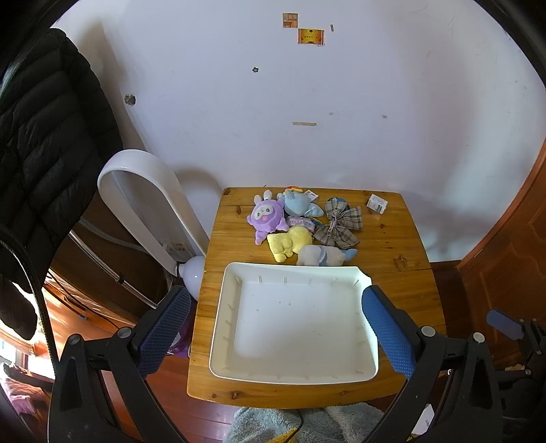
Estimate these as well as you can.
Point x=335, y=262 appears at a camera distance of 46.4 centimeters.
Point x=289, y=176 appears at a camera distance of 62.5 centimeters.
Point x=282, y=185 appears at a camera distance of 65.3 centimeters.
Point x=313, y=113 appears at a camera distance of 46.2 centimeters.
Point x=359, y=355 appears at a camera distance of 36.0 centimeters.
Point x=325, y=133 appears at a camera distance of 50.8 centimeters.
